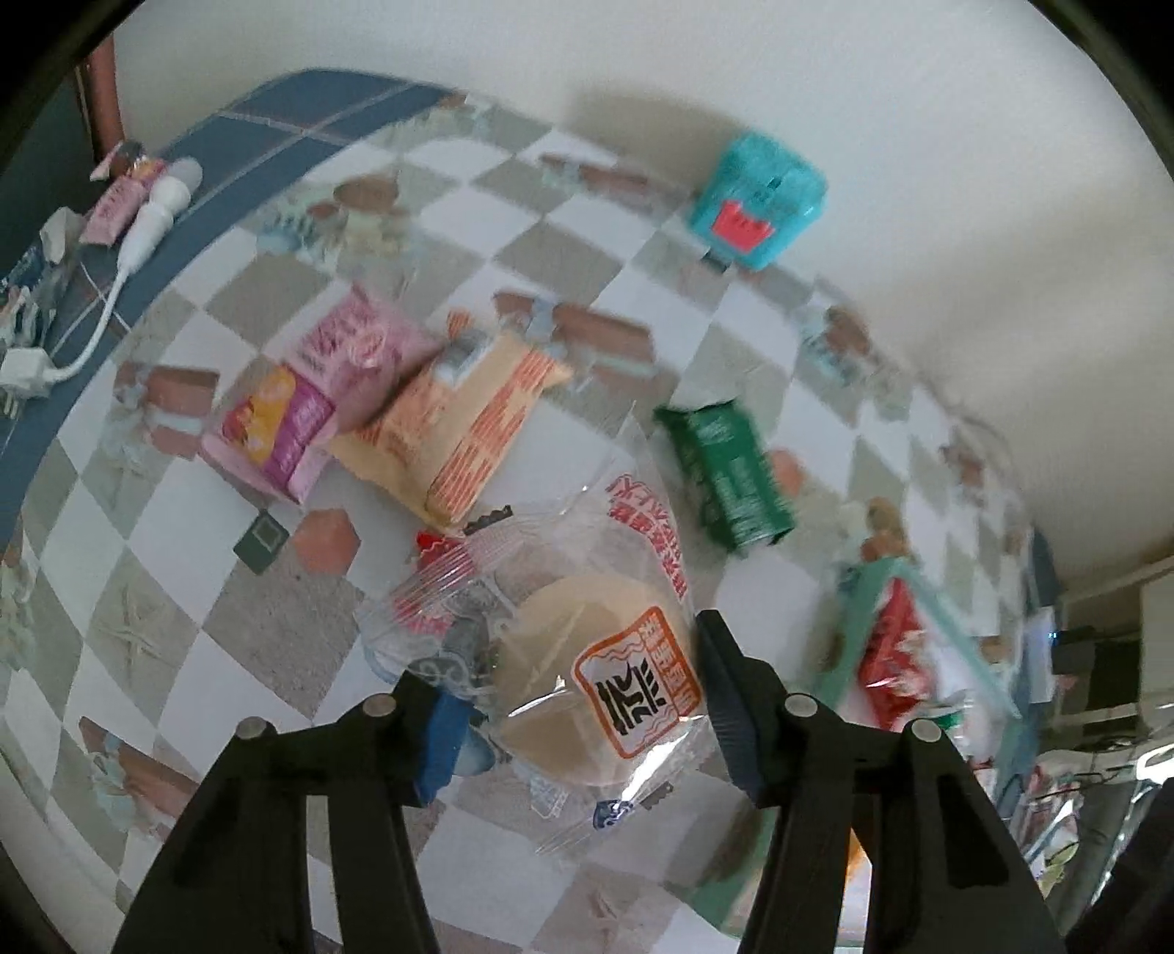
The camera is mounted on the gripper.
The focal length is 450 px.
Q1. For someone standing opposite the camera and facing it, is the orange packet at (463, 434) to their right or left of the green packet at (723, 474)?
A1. right

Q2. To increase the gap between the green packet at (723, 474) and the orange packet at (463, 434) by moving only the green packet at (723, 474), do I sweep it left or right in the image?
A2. right

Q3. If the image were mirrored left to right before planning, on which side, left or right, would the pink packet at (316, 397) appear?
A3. right

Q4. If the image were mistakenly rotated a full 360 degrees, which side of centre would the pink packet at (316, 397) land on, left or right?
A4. left

